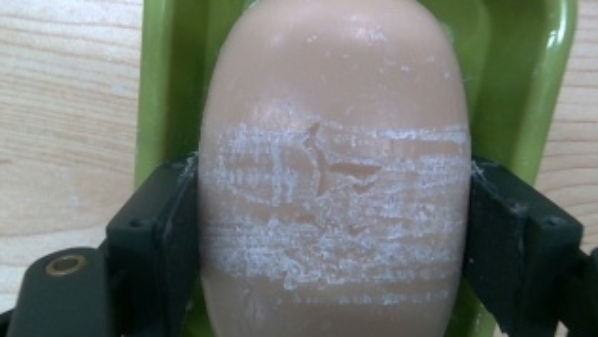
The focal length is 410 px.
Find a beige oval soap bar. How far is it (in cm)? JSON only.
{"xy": [334, 146], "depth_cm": 7.0}
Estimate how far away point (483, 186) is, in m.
0.08
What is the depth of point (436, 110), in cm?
7.2
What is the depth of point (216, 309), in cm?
8.3
